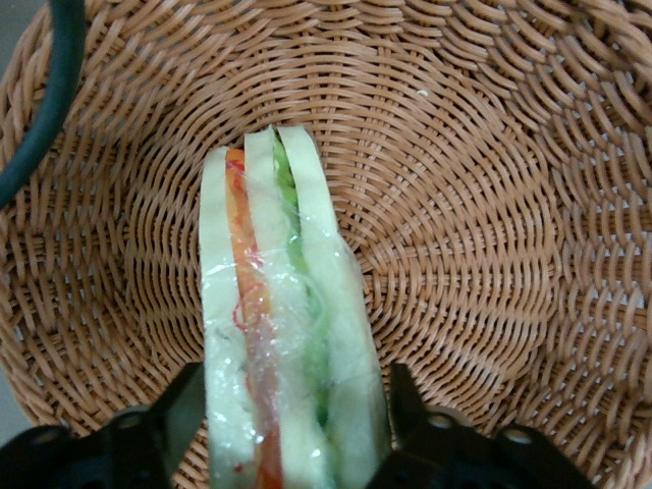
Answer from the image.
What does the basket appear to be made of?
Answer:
Woven wicker or a similar material
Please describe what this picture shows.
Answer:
The picture shows a sandwich in clear wrapping between the dark jaws of a gripper, with a round woven basket surrounding it.
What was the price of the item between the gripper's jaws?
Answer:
The photo cannot show its price.
What's the distance to the spot at pixel x=583, y=451 from the camera position in millimeters? Just the number.
Answer:
165
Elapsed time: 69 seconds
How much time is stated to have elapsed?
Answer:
The stated elapsed time is 69 seconds.
